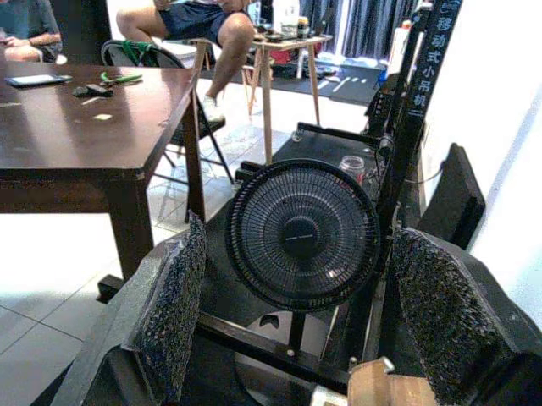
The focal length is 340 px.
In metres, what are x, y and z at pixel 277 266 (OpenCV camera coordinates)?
(0.010, 0.149, 0.774)

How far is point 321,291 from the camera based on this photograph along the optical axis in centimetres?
75.3

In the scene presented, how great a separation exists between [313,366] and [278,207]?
0.399 metres

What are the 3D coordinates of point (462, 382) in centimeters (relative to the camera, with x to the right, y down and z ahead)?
(4.2, 4.0, 7.7)

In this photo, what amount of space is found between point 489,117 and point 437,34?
398mm

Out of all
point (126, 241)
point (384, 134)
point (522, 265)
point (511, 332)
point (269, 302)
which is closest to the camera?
point (511, 332)

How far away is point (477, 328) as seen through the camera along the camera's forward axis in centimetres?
7.3

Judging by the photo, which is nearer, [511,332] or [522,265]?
[511,332]

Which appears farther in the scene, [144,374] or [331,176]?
[331,176]

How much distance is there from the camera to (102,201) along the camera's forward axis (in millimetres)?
473

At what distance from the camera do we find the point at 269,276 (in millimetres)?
782

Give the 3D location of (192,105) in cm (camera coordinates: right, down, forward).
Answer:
(-23.2, -27.2, 100.0)

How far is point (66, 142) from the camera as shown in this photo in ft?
1.664

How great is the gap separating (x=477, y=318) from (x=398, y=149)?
0.896m

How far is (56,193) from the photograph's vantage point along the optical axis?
0.458 meters

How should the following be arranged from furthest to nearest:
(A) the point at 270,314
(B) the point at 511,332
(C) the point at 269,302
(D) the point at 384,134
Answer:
(A) the point at 270,314, (D) the point at 384,134, (C) the point at 269,302, (B) the point at 511,332

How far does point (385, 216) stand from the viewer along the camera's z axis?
102.0cm

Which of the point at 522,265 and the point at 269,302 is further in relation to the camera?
the point at 269,302

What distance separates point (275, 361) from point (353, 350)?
225mm

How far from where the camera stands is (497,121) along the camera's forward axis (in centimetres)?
96.7

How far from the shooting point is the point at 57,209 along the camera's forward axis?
47.2cm

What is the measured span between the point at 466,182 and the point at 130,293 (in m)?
1.078

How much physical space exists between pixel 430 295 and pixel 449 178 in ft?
4.104
